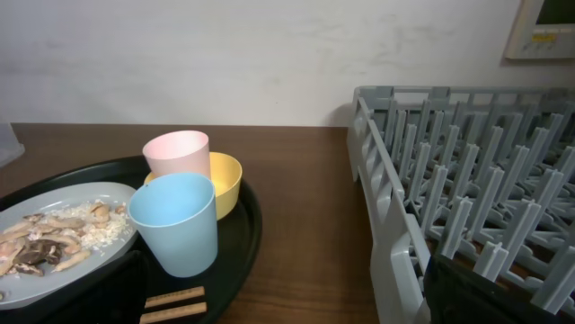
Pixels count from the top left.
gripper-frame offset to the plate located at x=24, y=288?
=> 10.0 inches to the left, 6.2 inches down and 5.1 inches forward
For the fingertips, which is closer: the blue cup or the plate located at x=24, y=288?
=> the blue cup
